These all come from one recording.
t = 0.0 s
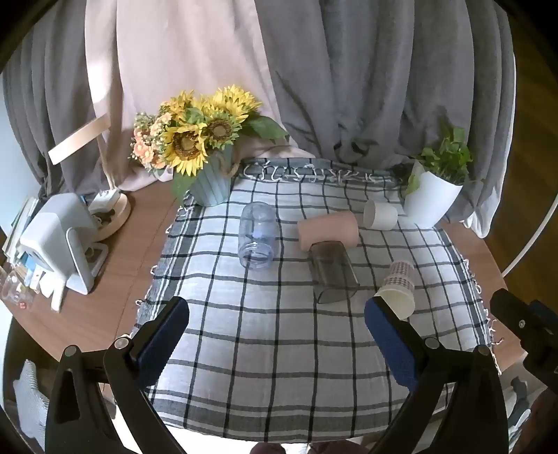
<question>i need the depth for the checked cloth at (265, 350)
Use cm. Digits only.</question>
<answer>29.4</answer>
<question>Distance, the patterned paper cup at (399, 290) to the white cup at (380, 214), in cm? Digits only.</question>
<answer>19.4</answer>
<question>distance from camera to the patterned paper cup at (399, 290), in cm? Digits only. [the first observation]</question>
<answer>28.2</answer>
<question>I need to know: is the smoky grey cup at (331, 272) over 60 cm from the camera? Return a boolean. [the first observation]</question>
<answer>false</answer>
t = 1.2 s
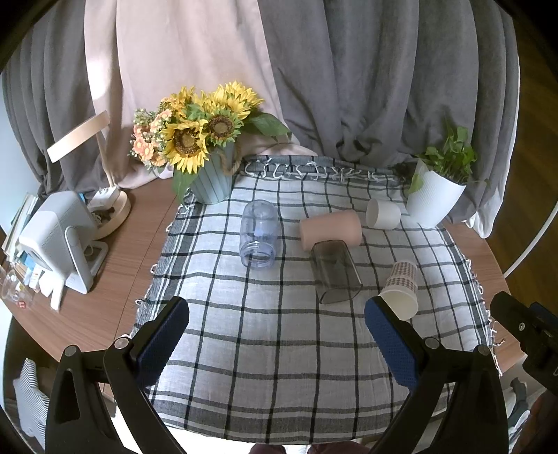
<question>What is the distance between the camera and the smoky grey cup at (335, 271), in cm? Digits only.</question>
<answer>32.0</answer>
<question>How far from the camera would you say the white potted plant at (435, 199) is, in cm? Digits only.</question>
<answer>40.0</answer>
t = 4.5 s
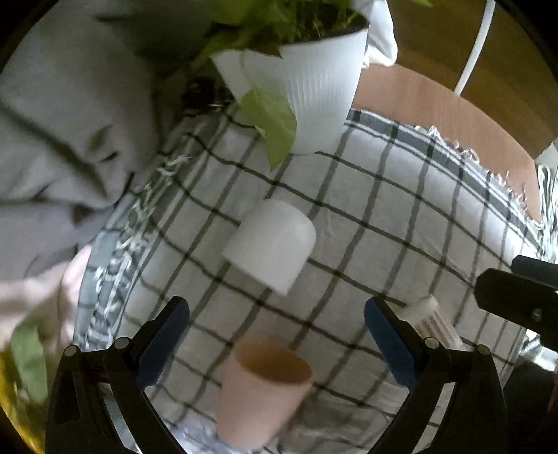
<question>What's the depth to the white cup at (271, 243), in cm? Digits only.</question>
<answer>16.5</answer>
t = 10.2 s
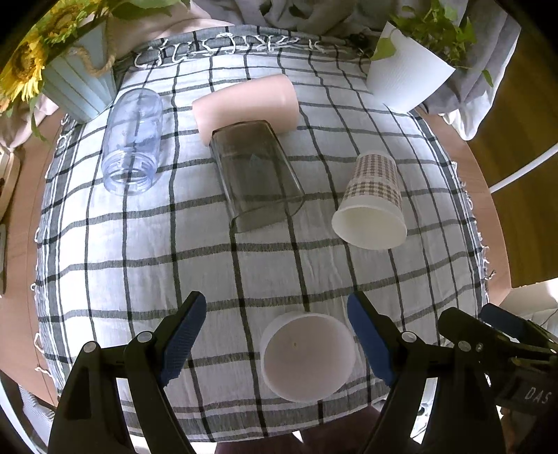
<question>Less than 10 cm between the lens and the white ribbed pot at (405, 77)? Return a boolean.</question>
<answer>false</answer>
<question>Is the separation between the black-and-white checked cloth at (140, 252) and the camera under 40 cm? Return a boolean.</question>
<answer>true</answer>
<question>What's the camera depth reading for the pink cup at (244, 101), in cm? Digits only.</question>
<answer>18.3</answer>
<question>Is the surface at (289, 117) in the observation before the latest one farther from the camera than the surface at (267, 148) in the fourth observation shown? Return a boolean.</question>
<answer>false</answer>
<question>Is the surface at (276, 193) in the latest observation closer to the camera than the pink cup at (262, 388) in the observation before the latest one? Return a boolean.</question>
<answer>false</answer>
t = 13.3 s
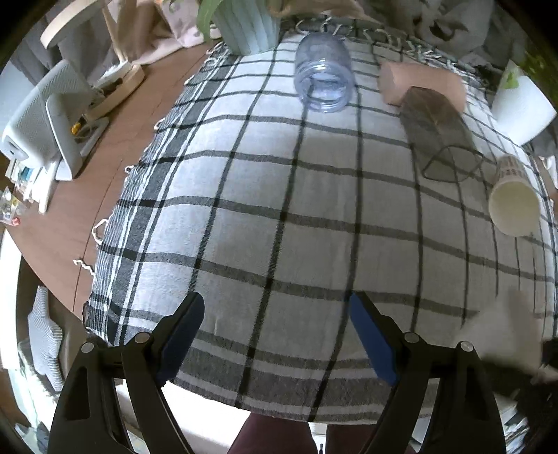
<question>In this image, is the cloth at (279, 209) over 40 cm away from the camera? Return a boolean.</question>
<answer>false</answer>
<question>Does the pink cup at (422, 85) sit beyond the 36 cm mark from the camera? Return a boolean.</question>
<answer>false</answer>
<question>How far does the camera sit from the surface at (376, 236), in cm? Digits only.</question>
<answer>16.0</answer>
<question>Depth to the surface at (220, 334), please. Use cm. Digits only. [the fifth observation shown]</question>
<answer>14.7</answer>
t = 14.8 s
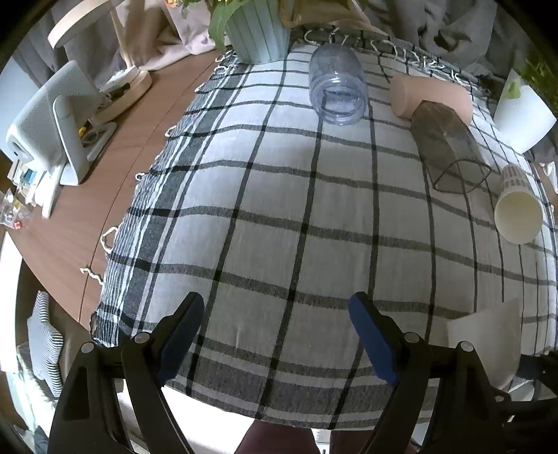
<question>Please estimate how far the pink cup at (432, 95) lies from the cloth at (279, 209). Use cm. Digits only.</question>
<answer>23.5</answer>
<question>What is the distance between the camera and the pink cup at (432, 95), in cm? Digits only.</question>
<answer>16.1</answer>
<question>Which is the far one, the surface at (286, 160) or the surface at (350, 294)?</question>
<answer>surface at (286, 160)</answer>
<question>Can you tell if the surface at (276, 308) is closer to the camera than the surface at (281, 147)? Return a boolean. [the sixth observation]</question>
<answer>true</answer>
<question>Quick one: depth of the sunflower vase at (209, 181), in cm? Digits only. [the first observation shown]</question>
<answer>45.6</answer>
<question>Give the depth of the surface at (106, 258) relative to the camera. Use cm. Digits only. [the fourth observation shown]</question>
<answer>18.2</answer>
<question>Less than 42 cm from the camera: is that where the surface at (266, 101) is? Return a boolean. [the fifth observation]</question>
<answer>true</answer>
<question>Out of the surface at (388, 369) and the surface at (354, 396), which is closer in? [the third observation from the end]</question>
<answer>surface at (388, 369)</answer>
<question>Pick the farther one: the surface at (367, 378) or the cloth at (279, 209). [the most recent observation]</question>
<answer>cloth at (279, 209)</answer>
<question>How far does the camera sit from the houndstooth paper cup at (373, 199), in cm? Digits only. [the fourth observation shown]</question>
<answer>16.7</answer>
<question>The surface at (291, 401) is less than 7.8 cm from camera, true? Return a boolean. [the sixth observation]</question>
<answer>false</answer>
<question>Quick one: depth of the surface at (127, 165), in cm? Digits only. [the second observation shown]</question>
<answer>57.2</answer>
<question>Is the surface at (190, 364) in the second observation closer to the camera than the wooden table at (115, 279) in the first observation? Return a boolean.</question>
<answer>true</answer>
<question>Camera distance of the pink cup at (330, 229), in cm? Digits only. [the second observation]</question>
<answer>37.4</answer>
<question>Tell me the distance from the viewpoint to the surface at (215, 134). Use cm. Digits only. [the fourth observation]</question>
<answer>17.8</answer>
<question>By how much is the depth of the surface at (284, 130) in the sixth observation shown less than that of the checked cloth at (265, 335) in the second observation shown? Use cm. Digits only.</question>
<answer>9.1</answer>
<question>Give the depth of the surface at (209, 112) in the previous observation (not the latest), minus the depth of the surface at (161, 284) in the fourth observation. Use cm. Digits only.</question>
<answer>3.6</answer>
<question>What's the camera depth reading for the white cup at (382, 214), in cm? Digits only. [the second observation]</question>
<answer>41.5</answer>
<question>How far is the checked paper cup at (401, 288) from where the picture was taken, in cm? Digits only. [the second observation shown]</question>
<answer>28.2</answer>
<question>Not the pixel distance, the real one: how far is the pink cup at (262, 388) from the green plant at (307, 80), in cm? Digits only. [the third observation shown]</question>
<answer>22.5</answer>
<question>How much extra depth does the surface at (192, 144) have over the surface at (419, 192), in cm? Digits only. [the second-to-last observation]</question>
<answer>3.9</answer>
